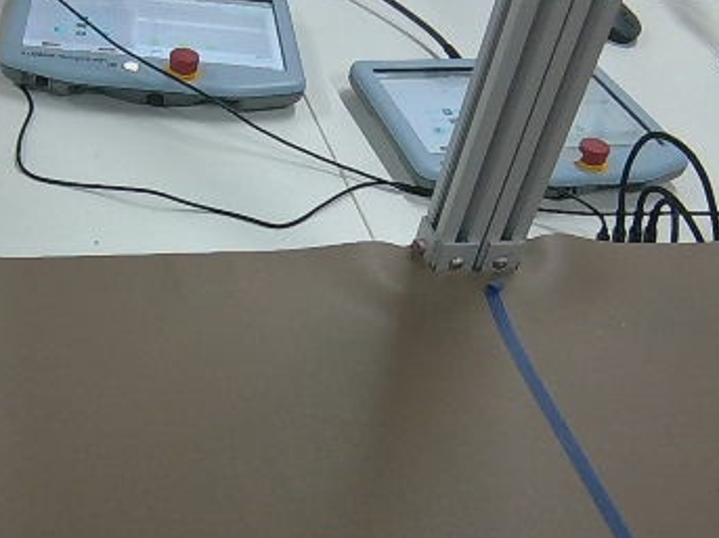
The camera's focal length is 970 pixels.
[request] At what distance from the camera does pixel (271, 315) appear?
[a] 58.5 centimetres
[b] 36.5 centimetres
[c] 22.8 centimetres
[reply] [a]
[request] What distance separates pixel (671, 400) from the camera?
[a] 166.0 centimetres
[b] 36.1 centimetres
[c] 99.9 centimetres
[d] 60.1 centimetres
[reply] [d]
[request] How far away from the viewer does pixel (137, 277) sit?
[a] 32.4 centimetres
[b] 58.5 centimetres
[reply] [b]
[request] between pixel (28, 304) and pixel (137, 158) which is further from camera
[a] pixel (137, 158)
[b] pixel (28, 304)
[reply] [a]
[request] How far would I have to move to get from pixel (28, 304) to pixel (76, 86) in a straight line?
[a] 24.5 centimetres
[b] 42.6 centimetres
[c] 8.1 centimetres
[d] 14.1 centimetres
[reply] [b]
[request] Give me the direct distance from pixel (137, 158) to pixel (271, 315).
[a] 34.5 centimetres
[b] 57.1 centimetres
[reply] [a]
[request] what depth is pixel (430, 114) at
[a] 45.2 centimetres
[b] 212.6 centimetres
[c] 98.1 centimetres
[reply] [c]
